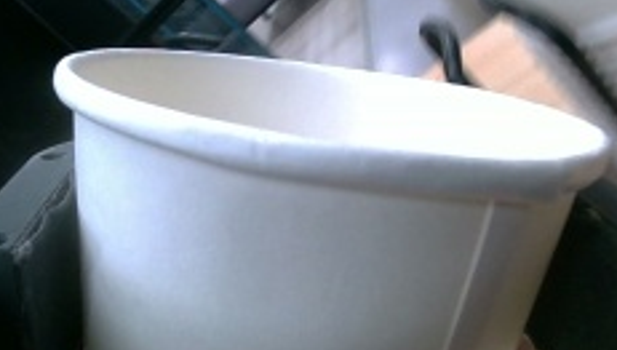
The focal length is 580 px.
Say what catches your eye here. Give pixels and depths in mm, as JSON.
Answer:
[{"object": "cup", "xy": [311, 265], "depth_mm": 57}]

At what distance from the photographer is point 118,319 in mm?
69

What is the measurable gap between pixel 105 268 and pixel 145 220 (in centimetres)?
1.2

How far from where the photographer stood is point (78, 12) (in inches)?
54.51

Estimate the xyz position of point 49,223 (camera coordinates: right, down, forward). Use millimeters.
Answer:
(-33, 6, 71)

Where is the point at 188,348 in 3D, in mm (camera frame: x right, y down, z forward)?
(-13, 19, 64)

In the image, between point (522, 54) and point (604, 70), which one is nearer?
point (604, 70)

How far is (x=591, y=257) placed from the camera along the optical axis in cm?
7.8

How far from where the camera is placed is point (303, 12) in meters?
3.38

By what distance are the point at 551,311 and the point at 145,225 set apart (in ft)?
0.19

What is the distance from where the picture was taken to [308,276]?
0.06m

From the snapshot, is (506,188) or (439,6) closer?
(506,188)

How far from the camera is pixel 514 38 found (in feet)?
1.43

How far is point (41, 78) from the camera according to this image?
4.291 feet

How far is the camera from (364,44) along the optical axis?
94.30 inches

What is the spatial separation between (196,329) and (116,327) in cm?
1.3

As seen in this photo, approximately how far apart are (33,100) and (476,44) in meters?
1.18

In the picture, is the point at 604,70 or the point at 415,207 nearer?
the point at 415,207
